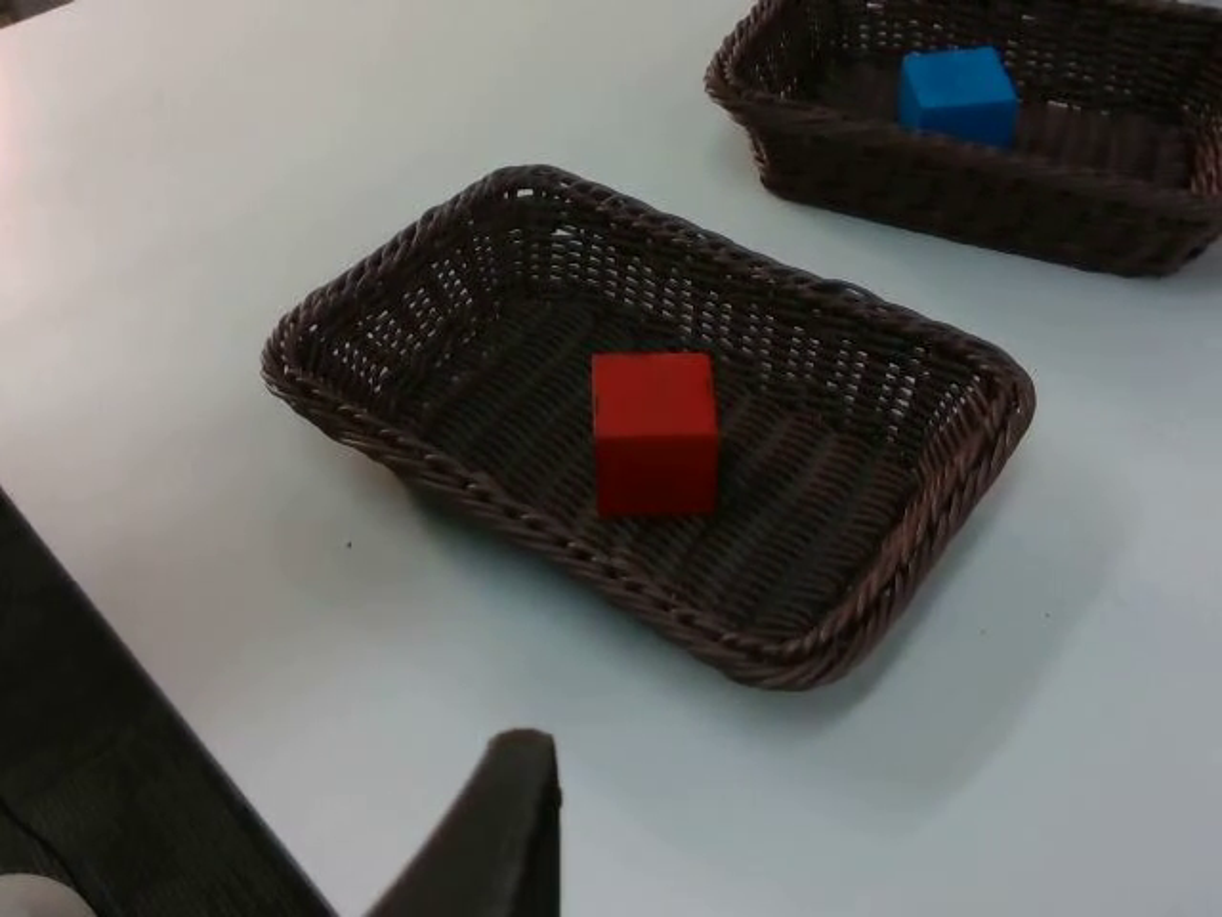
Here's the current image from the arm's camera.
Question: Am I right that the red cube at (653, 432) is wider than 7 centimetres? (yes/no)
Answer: no

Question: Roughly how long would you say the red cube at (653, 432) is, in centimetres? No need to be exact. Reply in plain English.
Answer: The real-world length of the red cube at (653, 432) comes to approximately 7 centimetres.

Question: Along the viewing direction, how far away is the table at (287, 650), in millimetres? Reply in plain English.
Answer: From the lens, the table at (287, 650) is about 472 millimetres away.

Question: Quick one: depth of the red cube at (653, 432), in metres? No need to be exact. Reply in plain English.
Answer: The red cube at (653, 432) has a depth from the camera of 0.46 metres.

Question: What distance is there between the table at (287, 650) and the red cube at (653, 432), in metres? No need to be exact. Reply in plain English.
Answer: As the crow flies, the table at (287, 650) to the red cube at (653, 432) is 0.17 metres.

